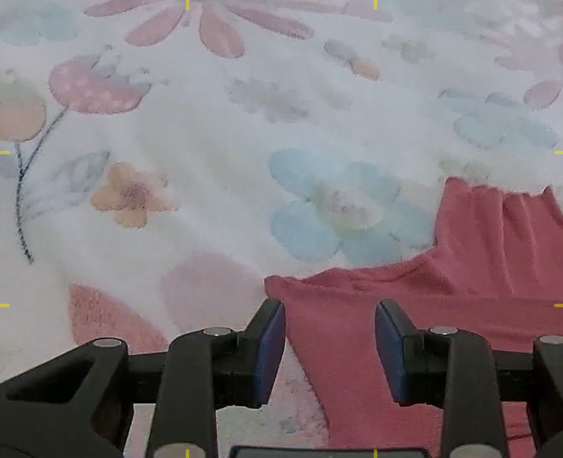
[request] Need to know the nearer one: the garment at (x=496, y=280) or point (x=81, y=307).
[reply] Point (x=81, y=307)
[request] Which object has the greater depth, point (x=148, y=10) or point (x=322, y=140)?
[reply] Point (x=148, y=10)
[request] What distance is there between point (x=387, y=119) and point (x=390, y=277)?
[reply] 22.3 centimetres
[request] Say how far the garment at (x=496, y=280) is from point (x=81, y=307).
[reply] 32.5 centimetres
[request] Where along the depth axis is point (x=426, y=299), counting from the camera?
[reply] 38.1 centimetres
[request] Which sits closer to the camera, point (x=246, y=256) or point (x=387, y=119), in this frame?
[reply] Point (x=246, y=256)
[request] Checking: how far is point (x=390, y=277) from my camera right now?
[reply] 39.4 centimetres
